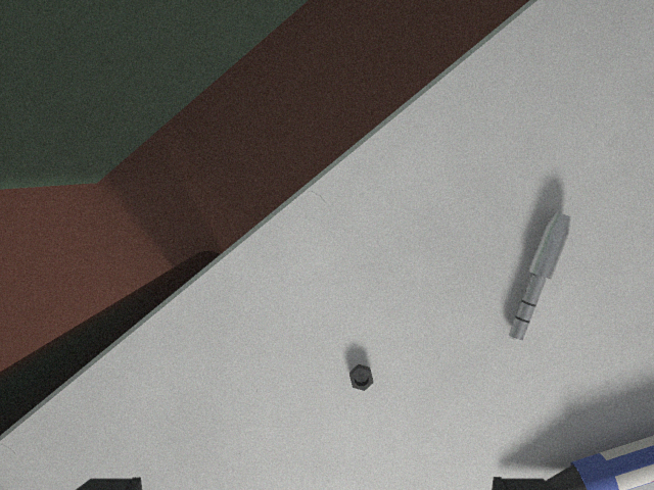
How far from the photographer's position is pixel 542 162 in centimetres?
24.1

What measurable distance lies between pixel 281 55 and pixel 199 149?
22.1cm

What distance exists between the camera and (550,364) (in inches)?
9.98

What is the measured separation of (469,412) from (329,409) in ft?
0.209

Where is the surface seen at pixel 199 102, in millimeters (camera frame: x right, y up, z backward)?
(-227, 254, -1009)

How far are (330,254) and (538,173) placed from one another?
0.096 metres

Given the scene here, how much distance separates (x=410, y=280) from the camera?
25.0 cm

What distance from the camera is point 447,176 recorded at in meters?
0.243

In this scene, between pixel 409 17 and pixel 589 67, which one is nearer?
pixel 589 67

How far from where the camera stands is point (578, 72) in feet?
0.774

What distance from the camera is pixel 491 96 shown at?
0.781ft

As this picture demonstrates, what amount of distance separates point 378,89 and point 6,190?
0.702 m

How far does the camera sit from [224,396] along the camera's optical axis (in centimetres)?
25.9

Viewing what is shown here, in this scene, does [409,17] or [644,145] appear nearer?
[644,145]

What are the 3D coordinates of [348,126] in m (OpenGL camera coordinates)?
(0.039, 0.212, -1.008)

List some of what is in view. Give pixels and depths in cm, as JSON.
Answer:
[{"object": "plug", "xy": [541, 271], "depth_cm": 23.8}, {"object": "nut", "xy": [361, 384], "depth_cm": 25.4}]

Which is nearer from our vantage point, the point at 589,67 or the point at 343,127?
the point at 589,67

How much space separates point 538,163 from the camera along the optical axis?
241 mm
